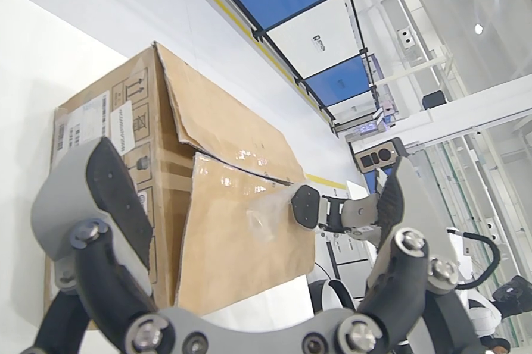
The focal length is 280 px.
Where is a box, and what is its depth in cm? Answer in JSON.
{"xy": [213, 173], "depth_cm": 26.7}
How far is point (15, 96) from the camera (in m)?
0.294
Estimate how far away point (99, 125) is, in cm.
27.2
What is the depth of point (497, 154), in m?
6.123
